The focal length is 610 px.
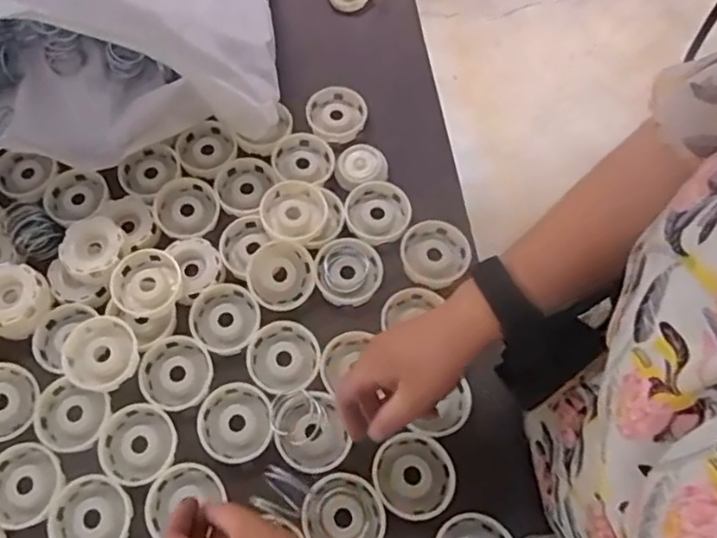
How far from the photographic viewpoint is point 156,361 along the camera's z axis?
556 millimetres

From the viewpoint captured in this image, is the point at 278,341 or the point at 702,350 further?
the point at 278,341

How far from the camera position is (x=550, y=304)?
16.65 inches

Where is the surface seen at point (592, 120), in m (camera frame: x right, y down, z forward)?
(0.569, -0.368, 1.543)

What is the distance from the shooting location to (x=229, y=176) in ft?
2.077

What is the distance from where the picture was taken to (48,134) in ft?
1.999

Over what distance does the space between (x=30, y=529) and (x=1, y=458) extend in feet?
0.215

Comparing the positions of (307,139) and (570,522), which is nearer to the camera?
(570,522)

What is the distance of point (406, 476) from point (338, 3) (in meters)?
0.538

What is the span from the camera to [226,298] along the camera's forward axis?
1.928ft

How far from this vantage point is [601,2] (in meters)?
1.690

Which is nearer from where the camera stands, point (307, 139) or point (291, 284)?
point (291, 284)

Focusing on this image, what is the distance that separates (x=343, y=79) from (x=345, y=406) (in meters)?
0.394

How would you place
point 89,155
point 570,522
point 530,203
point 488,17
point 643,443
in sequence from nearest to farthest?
point 643,443
point 570,522
point 89,155
point 530,203
point 488,17

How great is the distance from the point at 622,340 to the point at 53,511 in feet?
1.517

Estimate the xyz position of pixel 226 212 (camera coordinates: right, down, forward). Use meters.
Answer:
(-0.137, -0.059, 0.610)

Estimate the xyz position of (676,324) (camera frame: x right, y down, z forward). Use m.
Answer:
(0.130, 0.022, 0.271)

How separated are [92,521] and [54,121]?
407mm

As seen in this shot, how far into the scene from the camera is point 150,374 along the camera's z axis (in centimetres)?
54.8

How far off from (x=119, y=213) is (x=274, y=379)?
0.235 meters

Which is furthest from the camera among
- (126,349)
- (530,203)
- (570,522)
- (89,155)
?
(530,203)

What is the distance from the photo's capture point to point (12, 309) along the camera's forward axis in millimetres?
528

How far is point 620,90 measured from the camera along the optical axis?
5.117 feet
